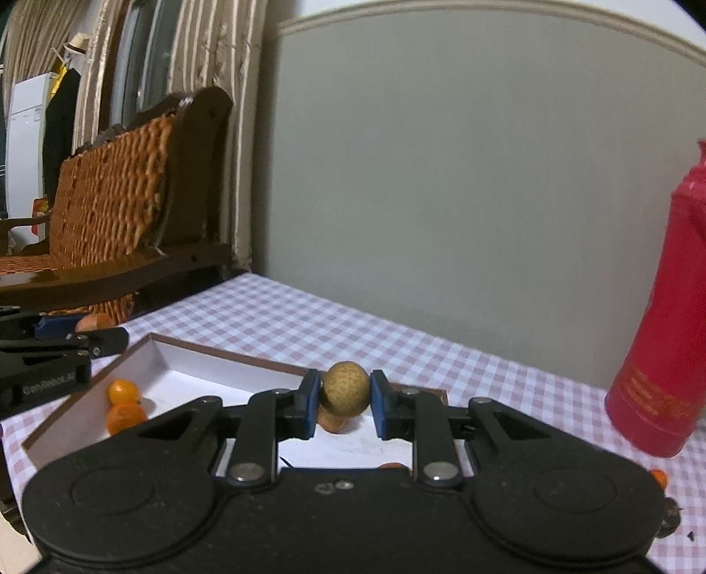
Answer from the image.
Let me check the distance from the spot at (394,225) to the spot at (333,273). I need it in cm.
=> Approximately 15.7 cm.
I'm trying to figure out if the spot at (422,296) or the spot at (333,273) is closer to the camera. Which?
=> The spot at (422,296).
How far away does the spot at (180,170) sit from the point where this was shot? I need it in cm.
=> Approximately 54.7 cm.
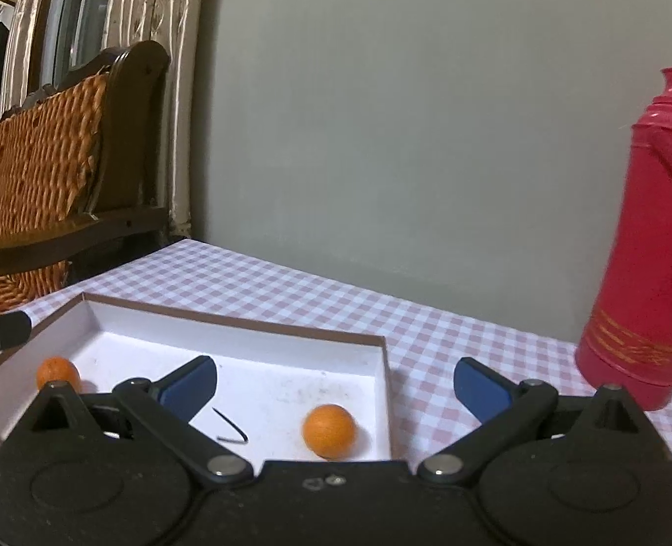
Let me check the distance from the spot at (431,97) to the spot at (619,101). I need it in cm.
=> Approximately 26.6 cm.
I'm trying to figure out if the spot at (431,97) or the spot at (625,243) is closer to the camera. Which?
=> The spot at (625,243).
How far away does the spot at (550,14) sit from the point where this was shot? I need it in cm.
=> Approximately 33.5 cm.
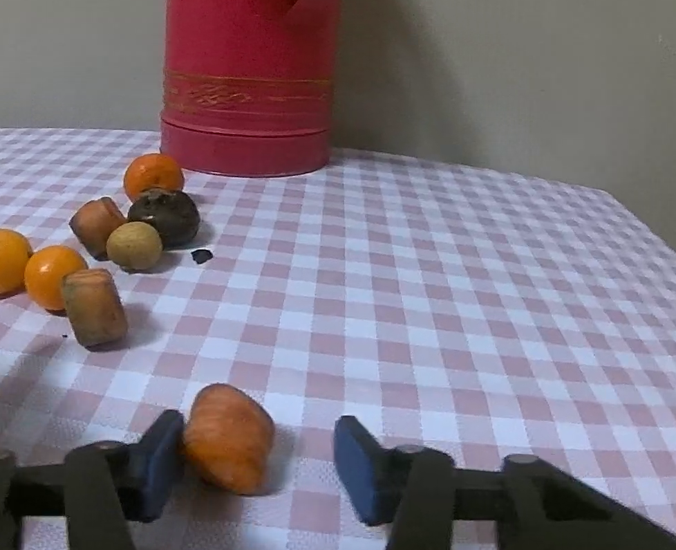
Let me check the distance from the spot at (433,198) to the spot at (383,115). I need it in cm.
=> Approximately 15.4 cm.
I'm trying to figure out if the spot at (352,257) or the spot at (383,115) is closer to the camera. Which?
=> The spot at (352,257).
How far away does the spot at (306,225) sit from the point where this was shot? I need it in cm.
=> Approximately 33.1 cm.
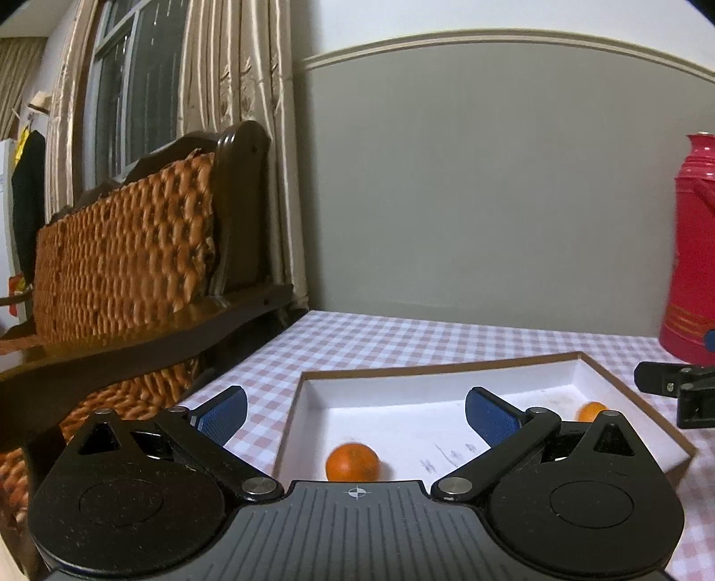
Let me check the distance from the spot at (554,300) to the spot at (150,350). I need it in cm.
=> Approximately 64.5 cm.
I'm trying to figure out if the spot at (187,95) or the spot at (150,350) is closer to the camera. Which?
=> The spot at (150,350).
How far away does the spot at (245,94) sit from the point where this was shot? I need it in cm.
=> Approximately 58.4 cm.
